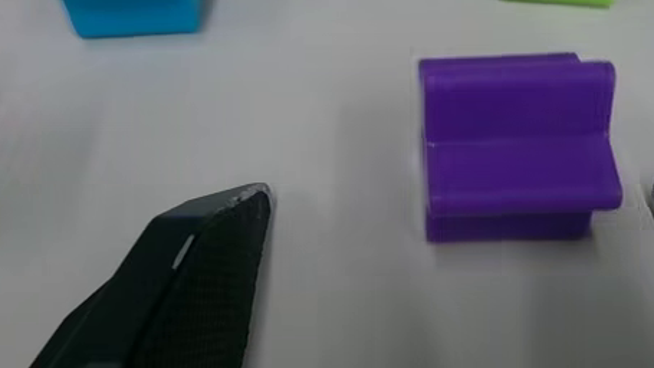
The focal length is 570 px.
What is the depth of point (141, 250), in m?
0.07
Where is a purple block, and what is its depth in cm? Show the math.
Location: (516, 145)
Edges: (425, 152), (610, 144)
Apparent span = sqrt((610 - 425)**2 + (152 - 144)**2) = 185 px
Physical span ~ 3.0 cm
Depth = focal length * physical span / apparent span = 570 * 3.0 / 185 = 9.2 cm
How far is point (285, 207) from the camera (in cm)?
10.3
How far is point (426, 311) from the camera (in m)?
0.09
